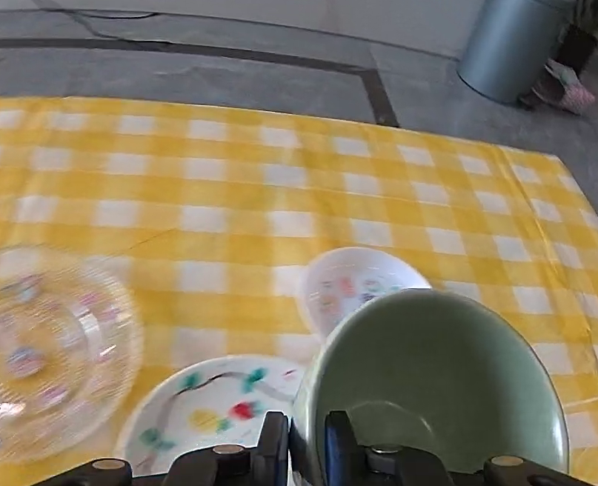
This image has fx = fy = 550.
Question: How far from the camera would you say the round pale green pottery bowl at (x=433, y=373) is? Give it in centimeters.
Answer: The depth is 19.2 centimeters.

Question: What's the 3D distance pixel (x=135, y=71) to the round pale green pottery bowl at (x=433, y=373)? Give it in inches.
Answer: Straight line: 49.6 inches.

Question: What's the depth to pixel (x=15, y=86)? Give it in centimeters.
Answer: Estimated at 115.6 centimeters.

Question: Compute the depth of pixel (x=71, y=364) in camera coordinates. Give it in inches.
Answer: 11.6 inches.

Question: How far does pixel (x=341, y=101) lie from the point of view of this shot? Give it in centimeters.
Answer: I'd say 134.3 centimeters.

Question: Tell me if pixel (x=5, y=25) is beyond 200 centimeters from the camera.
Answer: No

